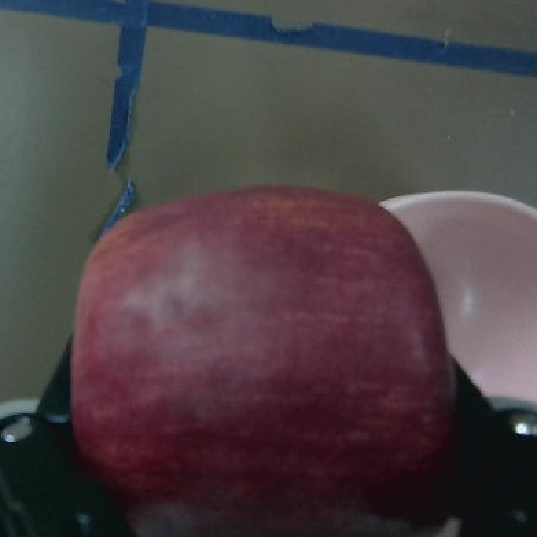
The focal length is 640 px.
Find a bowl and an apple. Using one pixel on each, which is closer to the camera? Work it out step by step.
Bowl: pixel (521, 295), depth ≈ 25.9 cm
Apple: pixel (263, 367), depth ≈ 10.5 cm
Depths: 10.5 < 25.9
Closer: apple
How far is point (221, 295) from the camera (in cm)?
11.0
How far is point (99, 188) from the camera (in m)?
0.268
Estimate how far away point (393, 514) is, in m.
0.107
